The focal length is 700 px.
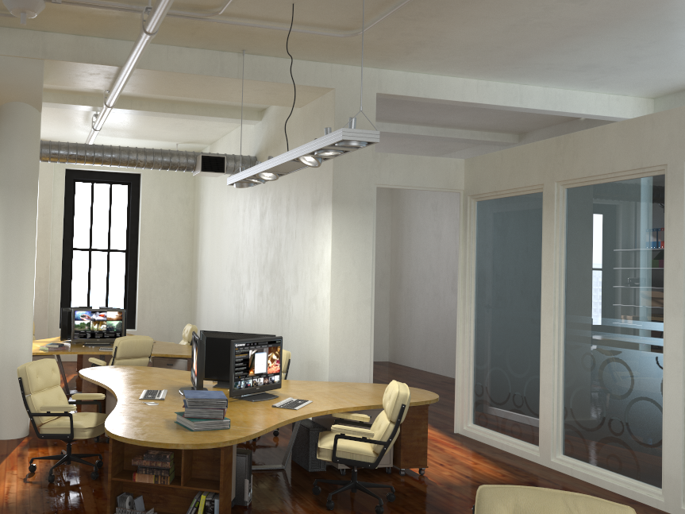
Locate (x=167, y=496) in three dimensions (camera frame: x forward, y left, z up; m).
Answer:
(5.10, 1.28, -1.79)

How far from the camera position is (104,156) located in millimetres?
10020

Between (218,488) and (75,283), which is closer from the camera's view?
(218,488)

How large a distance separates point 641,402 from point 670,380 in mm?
440

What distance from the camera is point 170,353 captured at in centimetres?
968

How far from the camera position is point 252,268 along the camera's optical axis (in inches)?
438

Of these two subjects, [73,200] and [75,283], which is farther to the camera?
[75,283]

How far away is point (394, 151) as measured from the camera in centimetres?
1458

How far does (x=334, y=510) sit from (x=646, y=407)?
3006mm

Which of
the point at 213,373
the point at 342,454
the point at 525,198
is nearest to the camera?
the point at 342,454

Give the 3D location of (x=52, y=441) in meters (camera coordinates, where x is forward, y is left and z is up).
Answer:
(7.21, 3.11, -2.01)

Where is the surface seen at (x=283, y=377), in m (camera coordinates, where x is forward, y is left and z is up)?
(8.36, 0.69, -1.42)

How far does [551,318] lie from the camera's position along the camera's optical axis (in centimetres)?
790

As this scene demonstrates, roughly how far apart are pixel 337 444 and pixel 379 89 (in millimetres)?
4651

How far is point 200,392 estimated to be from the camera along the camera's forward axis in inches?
209

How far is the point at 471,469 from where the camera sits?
7491 millimetres

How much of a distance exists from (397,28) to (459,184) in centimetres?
250

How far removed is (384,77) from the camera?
8.85 meters

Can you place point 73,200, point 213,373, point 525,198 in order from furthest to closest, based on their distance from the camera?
point 73,200, point 525,198, point 213,373

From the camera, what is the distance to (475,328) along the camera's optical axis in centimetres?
915

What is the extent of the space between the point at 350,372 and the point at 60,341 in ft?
15.8

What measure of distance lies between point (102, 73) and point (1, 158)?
1.51 m

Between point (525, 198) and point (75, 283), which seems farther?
point (75, 283)
